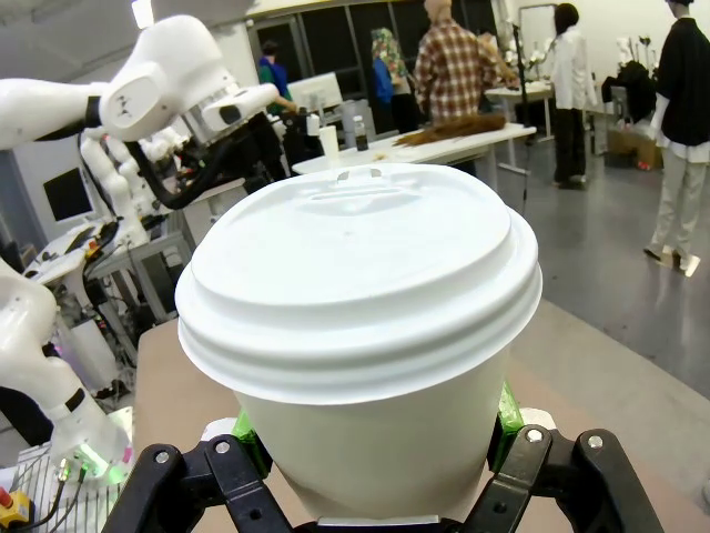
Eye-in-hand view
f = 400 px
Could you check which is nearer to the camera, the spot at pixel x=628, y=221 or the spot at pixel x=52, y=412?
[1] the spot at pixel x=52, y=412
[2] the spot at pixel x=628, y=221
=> [1]
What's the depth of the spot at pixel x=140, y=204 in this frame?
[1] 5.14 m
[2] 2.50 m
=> [2]
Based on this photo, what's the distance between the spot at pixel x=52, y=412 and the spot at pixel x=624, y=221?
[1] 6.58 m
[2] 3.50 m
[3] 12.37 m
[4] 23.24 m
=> [2]
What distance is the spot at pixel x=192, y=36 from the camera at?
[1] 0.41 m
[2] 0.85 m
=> [1]
